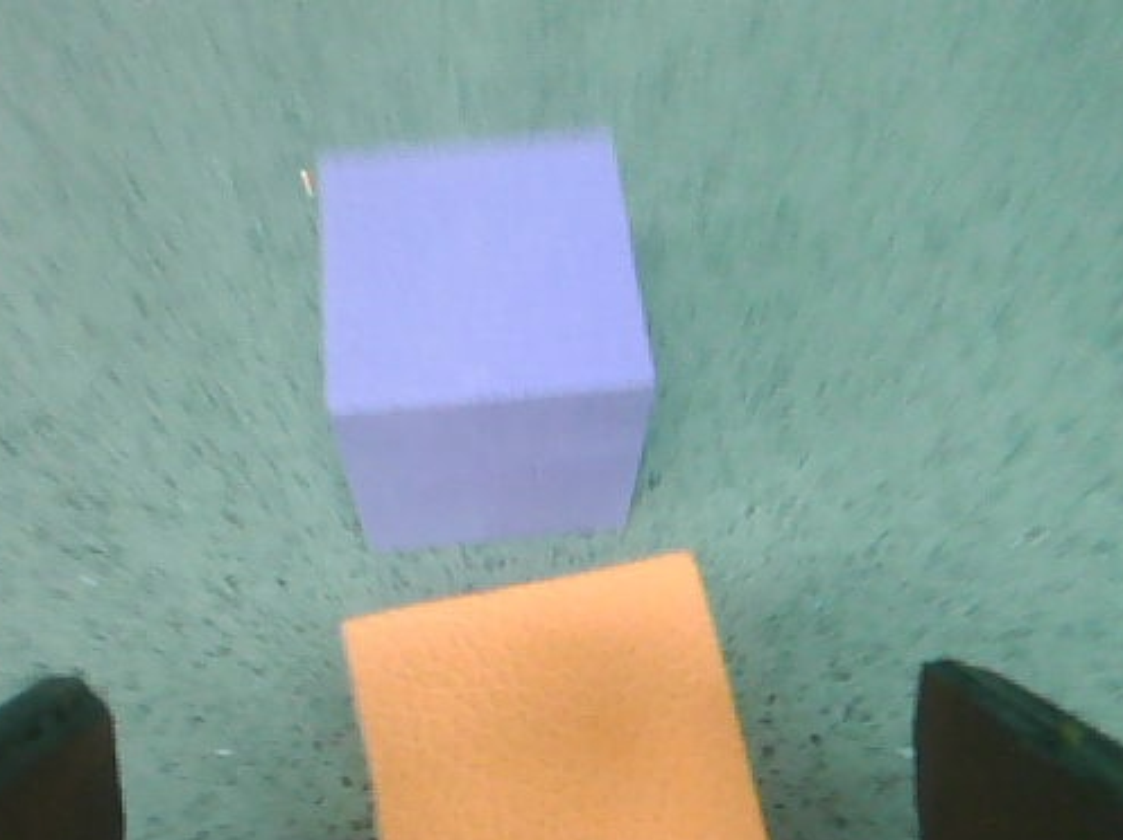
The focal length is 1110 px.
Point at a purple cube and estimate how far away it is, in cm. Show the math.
Location: (486, 337)
Edges: (327, 354), (644, 326)
Span in pixels = √((644 - 327)² + (354 - 326)²) = 318 px
True span ≈ 5.9 cm
Depth = focal length · true span / span in pixels = 1110 · 5.9 / 318 = 20.6 cm
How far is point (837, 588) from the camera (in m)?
0.246
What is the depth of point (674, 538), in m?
0.252
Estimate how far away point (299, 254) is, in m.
0.292
